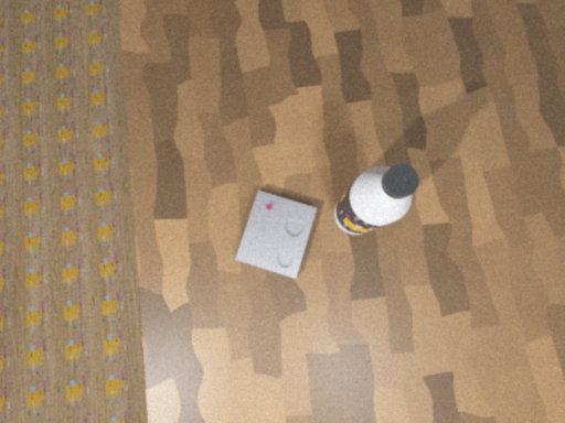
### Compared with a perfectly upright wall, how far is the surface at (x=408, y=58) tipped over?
90°.

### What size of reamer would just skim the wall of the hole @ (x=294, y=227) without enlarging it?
2.7 cm.

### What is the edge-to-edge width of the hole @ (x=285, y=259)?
2.2 cm.

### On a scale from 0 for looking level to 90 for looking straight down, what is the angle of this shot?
81°.

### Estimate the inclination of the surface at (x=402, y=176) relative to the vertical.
90°.

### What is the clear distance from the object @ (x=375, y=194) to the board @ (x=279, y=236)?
2.7 cm.

